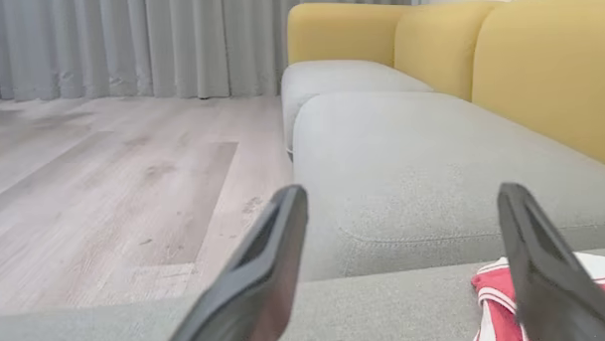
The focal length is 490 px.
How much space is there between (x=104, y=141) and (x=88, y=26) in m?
1.43

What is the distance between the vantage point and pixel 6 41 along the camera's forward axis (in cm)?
350.3

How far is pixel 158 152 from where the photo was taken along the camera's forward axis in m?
2.26

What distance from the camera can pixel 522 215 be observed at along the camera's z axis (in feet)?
0.28

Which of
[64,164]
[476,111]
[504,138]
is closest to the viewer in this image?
[504,138]

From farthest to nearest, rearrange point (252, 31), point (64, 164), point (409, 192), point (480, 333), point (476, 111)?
1. point (252, 31)
2. point (64, 164)
3. point (476, 111)
4. point (409, 192)
5. point (480, 333)

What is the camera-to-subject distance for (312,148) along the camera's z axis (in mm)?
1054

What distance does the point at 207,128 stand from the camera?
2.65 meters

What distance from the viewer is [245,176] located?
1.89 meters

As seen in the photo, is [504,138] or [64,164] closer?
[504,138]

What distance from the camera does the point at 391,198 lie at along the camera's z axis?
672 millimetres

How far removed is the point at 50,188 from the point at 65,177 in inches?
5.12

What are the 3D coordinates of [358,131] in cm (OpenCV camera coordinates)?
(11.9, -8.2, 102.7)

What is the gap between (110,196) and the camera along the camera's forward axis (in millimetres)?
1738

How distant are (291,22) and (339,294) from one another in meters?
2.57

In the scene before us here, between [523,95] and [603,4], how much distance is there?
0.34m

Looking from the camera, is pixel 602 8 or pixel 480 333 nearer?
pixel 480 333

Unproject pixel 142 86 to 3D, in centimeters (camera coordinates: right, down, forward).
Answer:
(-108.6, -58.3, 363.2)

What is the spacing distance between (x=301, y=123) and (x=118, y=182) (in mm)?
836

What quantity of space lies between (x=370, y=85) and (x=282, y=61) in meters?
2.00

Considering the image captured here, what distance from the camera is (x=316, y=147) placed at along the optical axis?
1027 mm

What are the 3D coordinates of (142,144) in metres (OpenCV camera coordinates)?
(-0.714, -0.119, 2.397)

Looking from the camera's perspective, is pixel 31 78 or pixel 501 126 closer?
pixel 501 126
